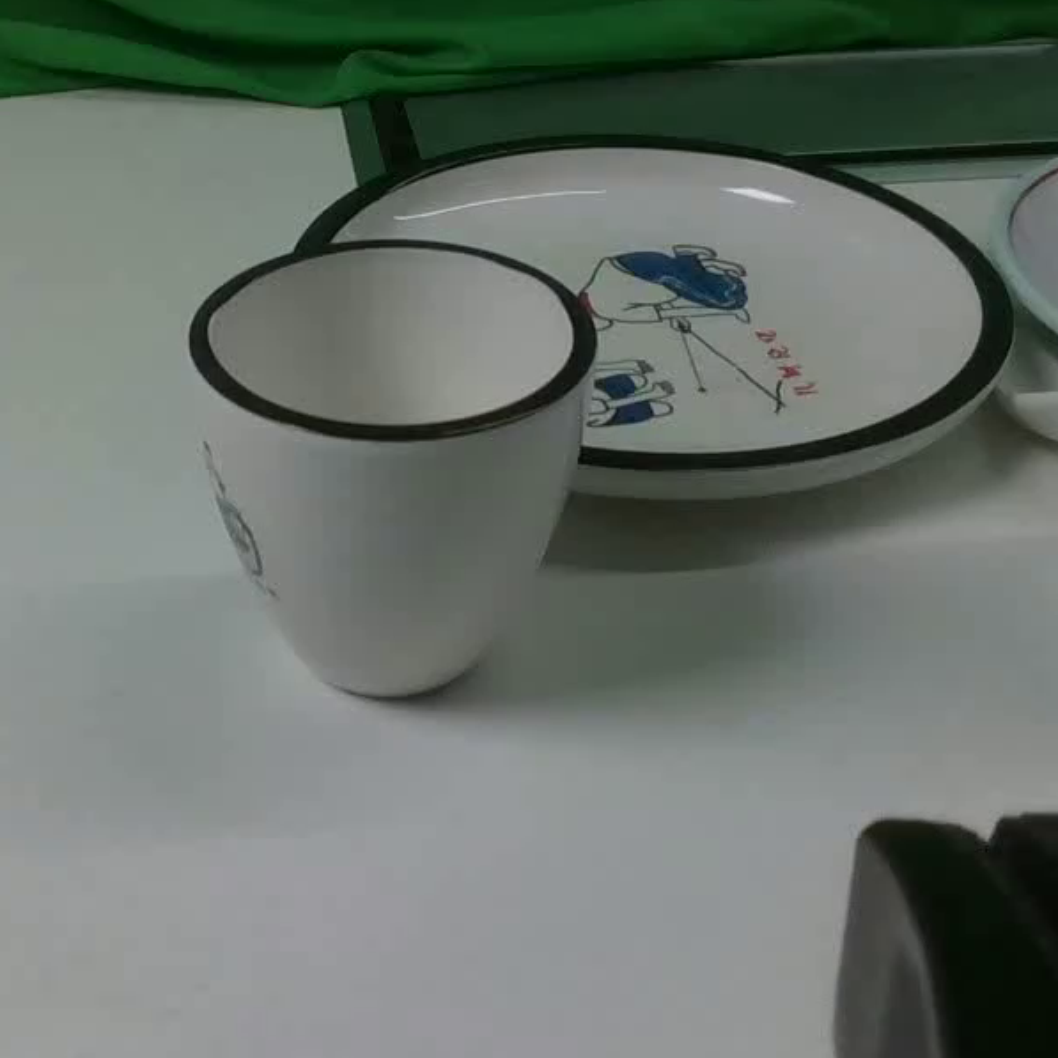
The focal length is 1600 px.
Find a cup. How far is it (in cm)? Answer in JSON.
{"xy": [394, 355], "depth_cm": 34.1}
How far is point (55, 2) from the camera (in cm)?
60.5
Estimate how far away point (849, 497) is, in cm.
39.5
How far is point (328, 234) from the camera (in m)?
0.472
